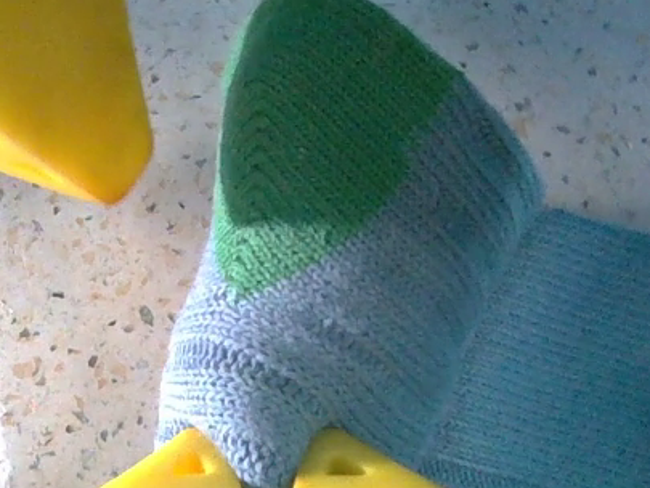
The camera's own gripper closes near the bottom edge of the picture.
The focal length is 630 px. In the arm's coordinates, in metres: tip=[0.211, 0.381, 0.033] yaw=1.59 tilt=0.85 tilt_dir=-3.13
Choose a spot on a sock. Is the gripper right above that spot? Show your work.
Sock: at (554, 363)
Where the gripper would land: (275, 480)
Offset right in the picture ≈ 0.056 m
Offset up in the picture ≈ 0.021 m
Picture right, in the arm's axes = (cos(yaw), sin(yaw)) = (cos(1.59), sin(1.59)) = (-0.019, 1.000)
Picture up, in the arm's axes = (-sin(yaw), cos(yaw)) = (-1.000, -0.019)
Move = offset right × picture right + offset up × picture up = 0.056 × (-0.019, 1.000) + 0.021 × (-1.000, -0.019) = (-0.022, 0.056) m
New position = tip + move = (0.211, 0.381) + (-0.022, 0.056) = (0.189, 0.437) m
Length of the move = √((-0.022)² + 0.056²) = 0.060 m
Lined up (within 0.02 m)? 0.060 ≥ 0.02, so no
